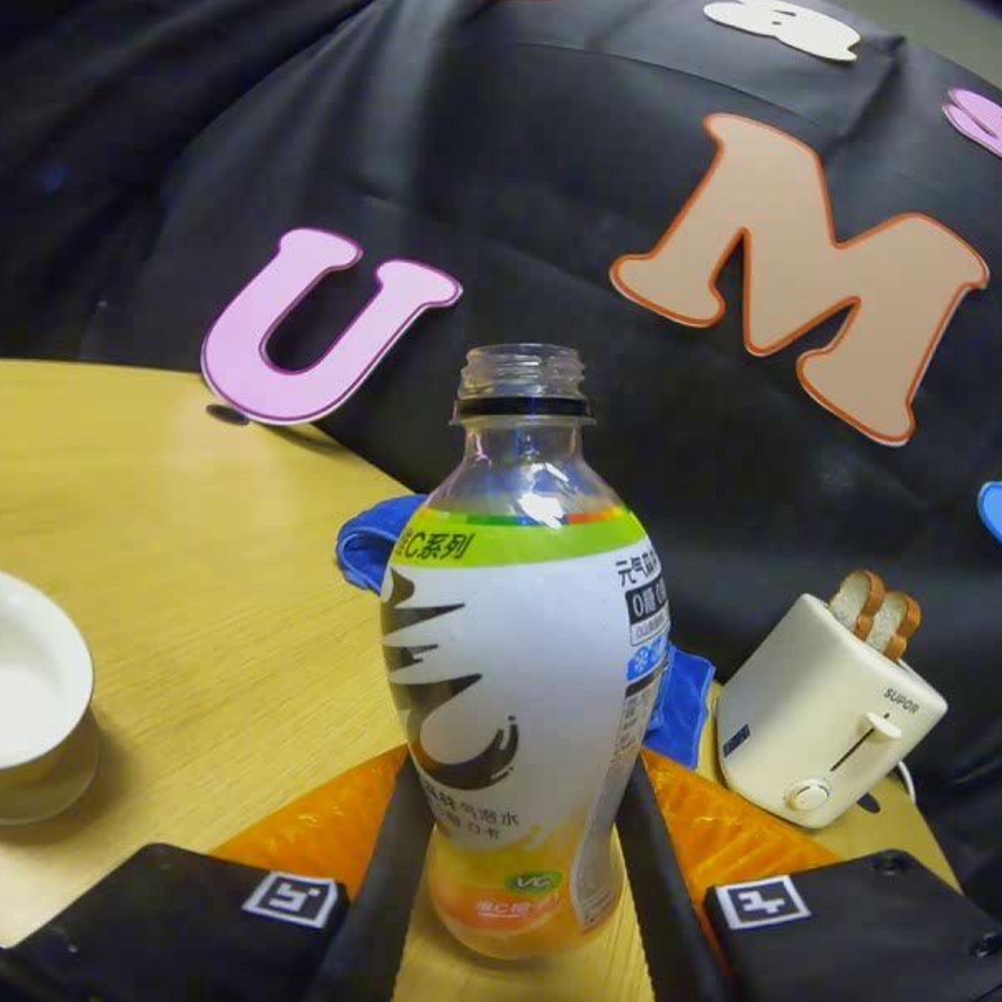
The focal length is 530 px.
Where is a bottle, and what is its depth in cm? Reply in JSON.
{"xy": [526, 617], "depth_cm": 8.9}
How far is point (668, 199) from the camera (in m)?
0.471
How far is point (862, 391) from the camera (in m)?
0.473
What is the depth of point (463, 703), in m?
0.090
